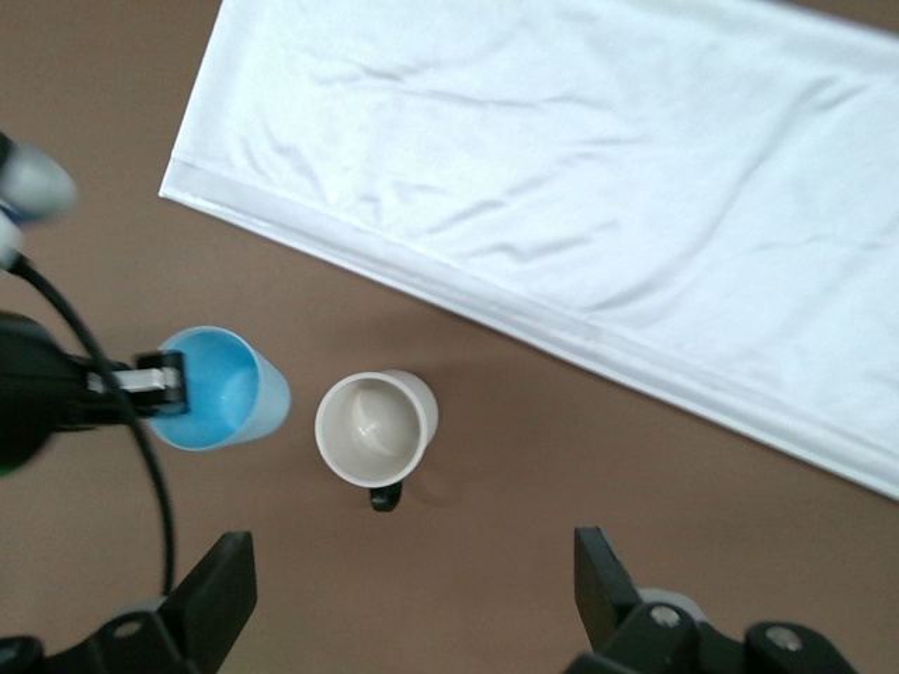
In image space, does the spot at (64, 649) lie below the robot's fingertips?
Yes.
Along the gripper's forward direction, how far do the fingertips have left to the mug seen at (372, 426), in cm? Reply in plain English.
Counting only the direction the gripper points, the mug seen at (372, 426) is ahead of the jaw tips by 32 centimeters.
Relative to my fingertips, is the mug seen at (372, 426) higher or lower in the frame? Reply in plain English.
In the frame, the mug seen at (372, 426) appears higher than the fingertips.
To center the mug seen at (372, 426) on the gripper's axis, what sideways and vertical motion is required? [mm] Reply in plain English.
The in-plane displacement from the gripper axis to the mug seen at (372, 426) amounts to 58 millimeters to the left and 56 millimeters down.
